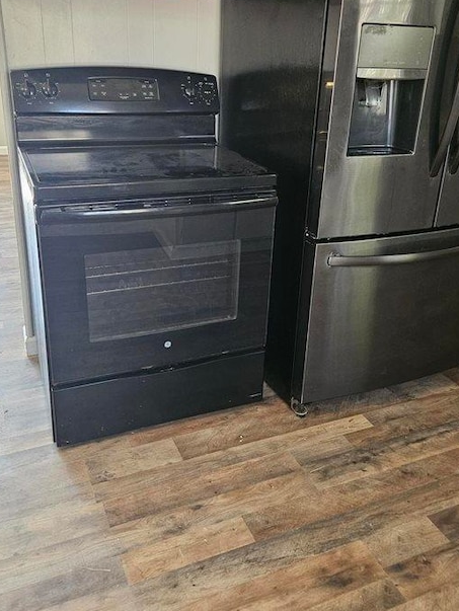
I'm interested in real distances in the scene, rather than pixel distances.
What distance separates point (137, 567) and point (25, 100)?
1.46m

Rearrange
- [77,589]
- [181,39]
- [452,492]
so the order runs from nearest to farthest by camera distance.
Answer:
[77,589] → [452,492] → [181,39]

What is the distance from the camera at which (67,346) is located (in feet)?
5.92

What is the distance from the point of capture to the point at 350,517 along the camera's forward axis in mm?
1752

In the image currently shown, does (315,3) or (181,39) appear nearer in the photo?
(315,3)

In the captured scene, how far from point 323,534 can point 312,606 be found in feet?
0.76

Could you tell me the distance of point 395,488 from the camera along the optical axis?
1.86 m

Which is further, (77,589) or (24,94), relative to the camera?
(24,94)

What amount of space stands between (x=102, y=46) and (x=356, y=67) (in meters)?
0.96

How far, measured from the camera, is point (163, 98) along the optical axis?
212 centimetres

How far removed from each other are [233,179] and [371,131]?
19.7 inches

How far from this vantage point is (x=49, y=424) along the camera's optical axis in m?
2.08

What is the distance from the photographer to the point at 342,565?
1.60 metres

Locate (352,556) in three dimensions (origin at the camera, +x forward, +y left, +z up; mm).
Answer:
(1624, -329, -669)

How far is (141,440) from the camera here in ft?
6.64

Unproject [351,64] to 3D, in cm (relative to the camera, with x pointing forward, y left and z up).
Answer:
(164, -35, 69)

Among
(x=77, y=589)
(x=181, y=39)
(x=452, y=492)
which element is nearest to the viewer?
(x=77, y=589)

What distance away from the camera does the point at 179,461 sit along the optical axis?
1937mm

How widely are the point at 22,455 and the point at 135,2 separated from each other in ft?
5.25

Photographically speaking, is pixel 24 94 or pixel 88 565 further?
pixel 24 94

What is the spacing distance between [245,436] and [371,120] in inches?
44.9

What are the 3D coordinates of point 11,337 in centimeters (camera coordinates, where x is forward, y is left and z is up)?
(261, 95, -14)

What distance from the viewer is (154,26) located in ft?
6.98
